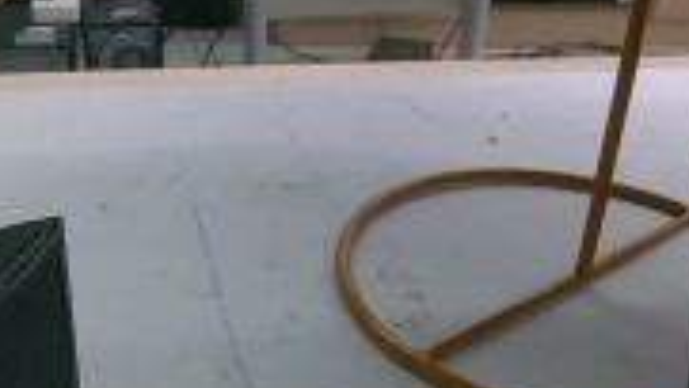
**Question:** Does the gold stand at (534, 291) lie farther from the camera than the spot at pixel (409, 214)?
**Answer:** no

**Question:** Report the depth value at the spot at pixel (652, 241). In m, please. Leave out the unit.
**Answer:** 0.311

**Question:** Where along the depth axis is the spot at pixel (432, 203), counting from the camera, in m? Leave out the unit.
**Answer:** 0.333

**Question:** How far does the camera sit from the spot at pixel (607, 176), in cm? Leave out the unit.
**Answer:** 26.6

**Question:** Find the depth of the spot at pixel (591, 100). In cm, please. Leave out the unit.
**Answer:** 45.6

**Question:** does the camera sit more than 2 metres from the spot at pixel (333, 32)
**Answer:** yes

